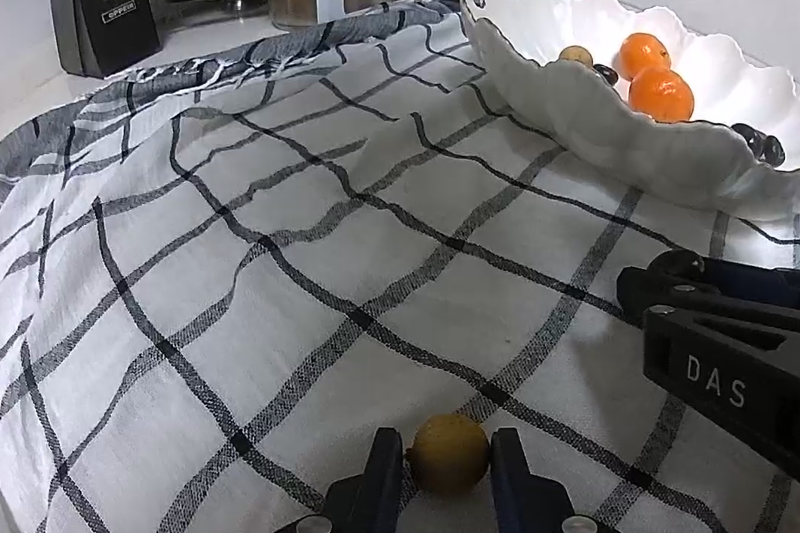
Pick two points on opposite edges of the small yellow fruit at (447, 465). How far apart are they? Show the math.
Actual size ≈ 2.1 cm
Edge pixels: (447, 414), (447, 494)
Size in the image = 494 − 414 = 80 px
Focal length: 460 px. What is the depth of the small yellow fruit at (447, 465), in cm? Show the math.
Distance from the camera = focal length × actual size ÷ size in the image = 460 × 2.1 ÷ 80 = 12.1 cm
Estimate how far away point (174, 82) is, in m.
0.284
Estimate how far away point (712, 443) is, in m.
0.139
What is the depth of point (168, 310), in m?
0.158
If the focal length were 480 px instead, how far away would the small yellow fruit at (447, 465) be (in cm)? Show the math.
Distance from the camera = focal length × actual size ÷ size in the image = 480 × 2.1 ÷ 80 = 12.6 cm
